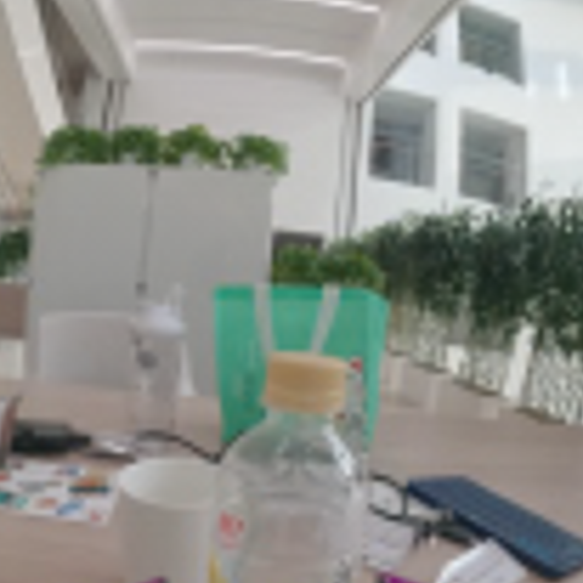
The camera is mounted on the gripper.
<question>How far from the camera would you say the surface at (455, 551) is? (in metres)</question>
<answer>About 0.447 metres from the camera.</answer>
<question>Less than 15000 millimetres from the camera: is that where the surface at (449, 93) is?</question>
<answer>Yes</answer>
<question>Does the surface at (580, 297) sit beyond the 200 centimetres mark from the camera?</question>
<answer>Yes</answer>
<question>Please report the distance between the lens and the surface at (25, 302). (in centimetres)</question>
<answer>It's about 297.2 centimetres away.</answer>
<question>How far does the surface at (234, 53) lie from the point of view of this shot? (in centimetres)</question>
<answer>Depth: 747.9 centimetres.</answer>
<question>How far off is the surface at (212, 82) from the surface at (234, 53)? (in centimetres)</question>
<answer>Best guess: 65.0 centimetres.</answer>
